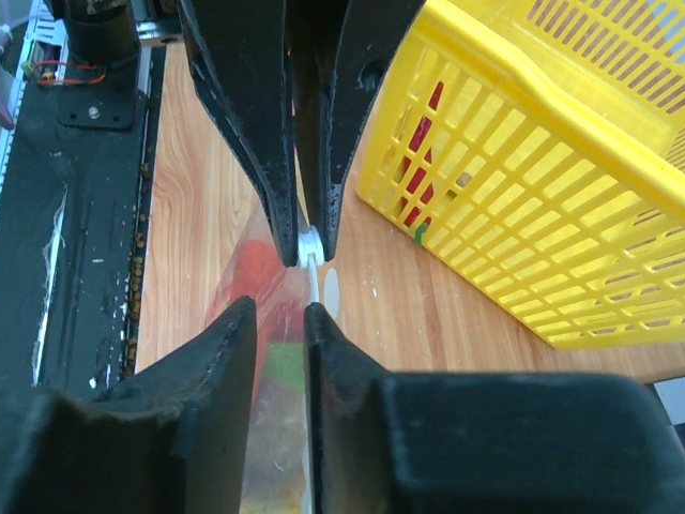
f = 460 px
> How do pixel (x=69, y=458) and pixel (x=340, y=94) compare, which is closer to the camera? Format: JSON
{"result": "pixel (x=69, y=458)"}
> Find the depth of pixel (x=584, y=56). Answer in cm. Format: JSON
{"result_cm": 62.6}
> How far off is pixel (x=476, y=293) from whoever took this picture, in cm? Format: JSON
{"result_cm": 46.6}
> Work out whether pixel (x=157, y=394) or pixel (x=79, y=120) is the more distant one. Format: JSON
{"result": "pixel (x=79, y=120)"}
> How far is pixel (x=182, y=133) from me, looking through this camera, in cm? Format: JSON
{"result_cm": 45.3}
